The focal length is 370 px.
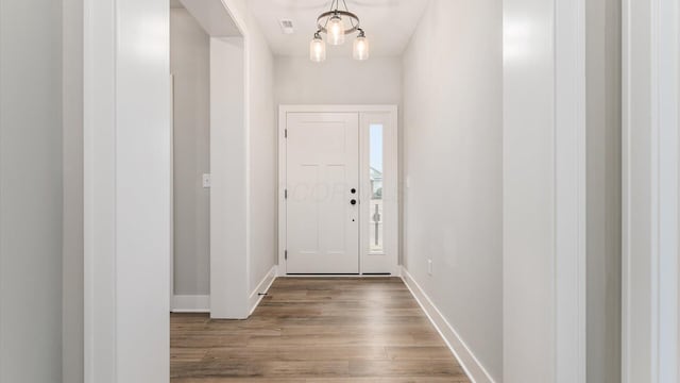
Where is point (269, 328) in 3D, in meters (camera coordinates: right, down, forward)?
(-0.53, 1.02, 2.76)

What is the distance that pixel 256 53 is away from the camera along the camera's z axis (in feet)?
11.4

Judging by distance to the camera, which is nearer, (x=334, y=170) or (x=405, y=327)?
(x=405, y=327)

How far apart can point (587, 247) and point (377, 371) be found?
1.48 meters

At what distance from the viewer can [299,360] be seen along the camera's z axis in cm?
223

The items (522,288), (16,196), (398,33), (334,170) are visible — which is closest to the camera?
(16,196)

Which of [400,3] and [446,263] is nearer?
[446,263]

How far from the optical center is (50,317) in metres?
0.91

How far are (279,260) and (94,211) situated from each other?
3625 mm

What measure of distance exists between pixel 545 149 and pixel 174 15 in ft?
10.7

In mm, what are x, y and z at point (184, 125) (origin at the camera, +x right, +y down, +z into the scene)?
(-1334, -569, 3180)

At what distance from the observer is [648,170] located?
86 centimetres

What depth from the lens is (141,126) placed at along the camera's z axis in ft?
3.59

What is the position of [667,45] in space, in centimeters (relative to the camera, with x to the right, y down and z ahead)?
(72, -32, 81)

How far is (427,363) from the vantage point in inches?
86.0

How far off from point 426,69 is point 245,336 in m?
2.59

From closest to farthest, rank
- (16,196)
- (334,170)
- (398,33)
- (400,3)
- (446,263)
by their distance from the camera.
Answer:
(16,196), (446,263), (400,3), (398,33), (334,170)

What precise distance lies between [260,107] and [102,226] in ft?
9.50

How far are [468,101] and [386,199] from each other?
7.94 feet

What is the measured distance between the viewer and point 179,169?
318 cm

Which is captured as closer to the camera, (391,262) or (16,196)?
(16,196)

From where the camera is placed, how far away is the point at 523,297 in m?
1.09

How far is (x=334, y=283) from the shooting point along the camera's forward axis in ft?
13.6
